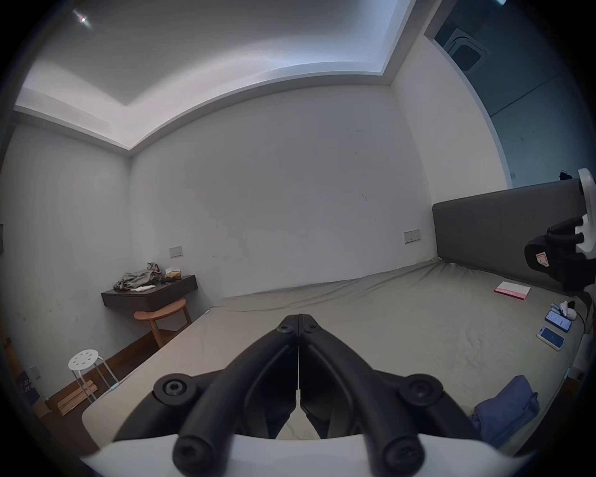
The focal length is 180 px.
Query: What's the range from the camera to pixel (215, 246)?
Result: ~1.45 metres.
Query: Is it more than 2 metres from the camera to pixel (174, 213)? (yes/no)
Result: No.
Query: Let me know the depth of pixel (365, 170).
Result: ~1.35 metres.
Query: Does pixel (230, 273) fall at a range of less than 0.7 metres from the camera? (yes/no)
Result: No.
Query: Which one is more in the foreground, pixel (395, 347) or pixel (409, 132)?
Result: Pixel (395, 347).
